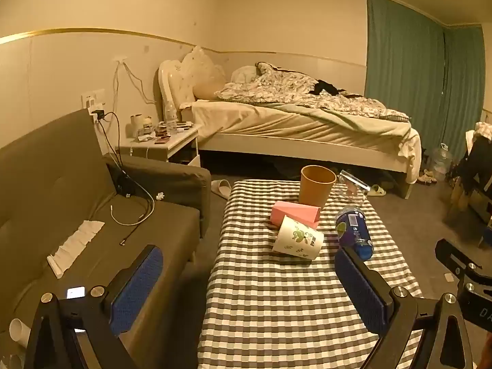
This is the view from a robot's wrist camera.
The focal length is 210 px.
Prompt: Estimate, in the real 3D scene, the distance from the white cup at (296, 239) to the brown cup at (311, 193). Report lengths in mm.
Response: Somewhere around 167 mm.

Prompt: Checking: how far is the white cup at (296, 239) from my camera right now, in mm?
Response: That's 344 mm.

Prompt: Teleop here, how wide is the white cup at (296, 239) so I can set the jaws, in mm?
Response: My estimate is 56 mm.

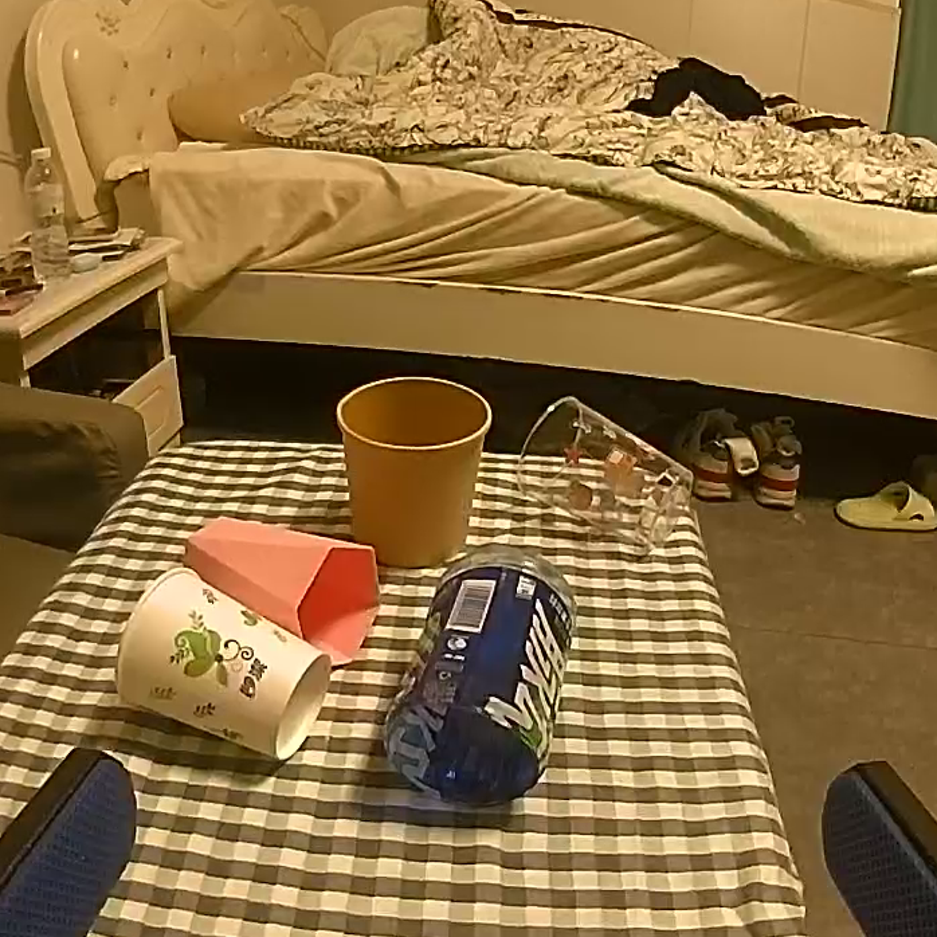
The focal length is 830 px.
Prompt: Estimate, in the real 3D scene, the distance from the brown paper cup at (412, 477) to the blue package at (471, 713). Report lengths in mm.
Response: Somewhere around 175 mm.

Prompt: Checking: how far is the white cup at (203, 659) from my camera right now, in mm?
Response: That's 338 mm.

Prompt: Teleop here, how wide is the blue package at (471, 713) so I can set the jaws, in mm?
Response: My estimate is 62 mm.

